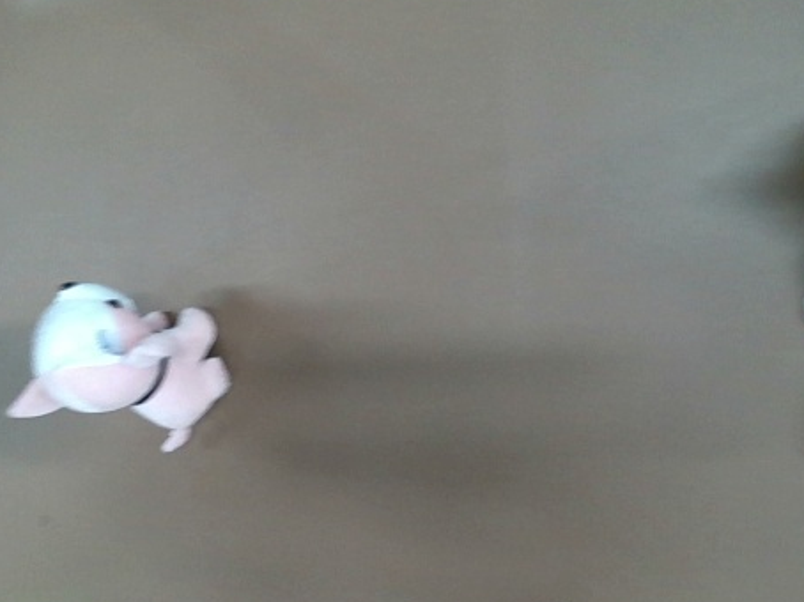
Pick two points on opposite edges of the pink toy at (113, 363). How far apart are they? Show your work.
Physical size ≈ 18.9 cm
Edge pixels: (34, 346), (228, 389)
Apparent size = sqrt((228 - 34)^2 + (389 - 346)^2) = 199 px
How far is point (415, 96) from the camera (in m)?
0.589
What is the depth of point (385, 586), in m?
0.688
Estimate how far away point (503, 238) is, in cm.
58.5
